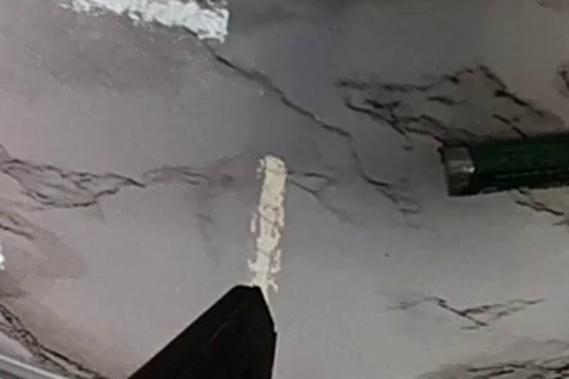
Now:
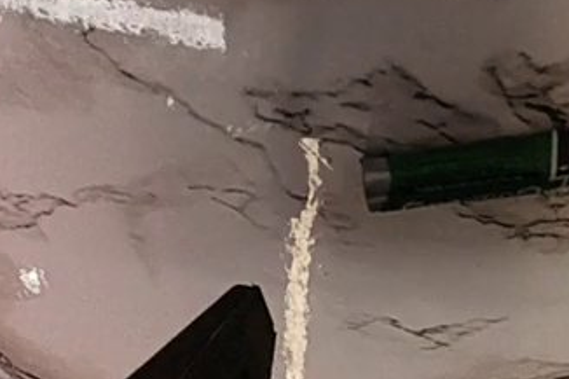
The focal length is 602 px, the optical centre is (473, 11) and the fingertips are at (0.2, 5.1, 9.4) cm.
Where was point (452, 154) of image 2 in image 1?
[524, 146]
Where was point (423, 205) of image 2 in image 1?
[496, 190]
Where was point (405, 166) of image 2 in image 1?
[486, 156]
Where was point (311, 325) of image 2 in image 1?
[362, 305]
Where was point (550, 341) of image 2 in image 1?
out of view
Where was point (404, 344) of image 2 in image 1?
[446, 324]
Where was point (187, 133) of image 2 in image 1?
[275, 119]
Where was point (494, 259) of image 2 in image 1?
[541, 244]
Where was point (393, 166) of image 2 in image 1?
[475, 155]
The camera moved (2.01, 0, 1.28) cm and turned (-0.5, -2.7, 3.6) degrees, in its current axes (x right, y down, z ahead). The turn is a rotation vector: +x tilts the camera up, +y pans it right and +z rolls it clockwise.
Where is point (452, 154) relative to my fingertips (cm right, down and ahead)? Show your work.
In image 1: (524, 146)
Lens distortion: small
Corrected for the turn = (524, 146) rotated by (0.5, 2.7, -3.6) degrees = (561, 137)
Shift in x = 561 - 452 = 109 px
Pixels from centre = 561 - 473 = 88 px
Depth = (focal length * move right - pixels from centre * move ahead) / shift = (602 * 2.01 - 88 * 1.28) / 109 = (1210.02 - 112.64) / 109 = 1097.38 / 109 = 10.1 cm
Right of the camera = (x - centre x) * depth / focal length = (452 - 473) * 10.1 / 602 = -0.4 cm
Down from the camera = (y - centre y) * depth / focal length = (154 - 11) * 10.1 / 602 = 2.4 cm
From the fingertips = (right, down, depth) - fingertips = (-0.4, 2.4, 10.1) - (0.2, 5.1, 9.4) = (-0.6, -2.7, 0.7) cm
Would the fingertips close on that exact spot? no
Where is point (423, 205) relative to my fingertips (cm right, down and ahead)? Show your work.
In image 1: (496, 190)
Lens distortion: small
Corrected for the turn = (496, 190) rotated by (0.5, 2.7, -3.6) degrees = (535, 182)
Shift in x = 535 - 423 = 112 px
Pixels from centre = 535 - 473 = 62 px
Depth = (focal length * move right - pixels from centre * move ahead) / shift = (602 * 2.01 - 62 * 1.28) / 112 = (1210.02 - 79.36) / 112 = 1130.66 / 112 = 10.1 cm
Right of the camera ~ -0.9 cm
Down from the camera ~ 3.4 cm
From the fingertips = (right, down, depth) - fingertips = (-0.9, 3.4, 10.1) - (0.2, 5.1, 9.4) = (-1.1, -1.7, 0.7) cm
Would the fingertips close on that exact spot? maybe
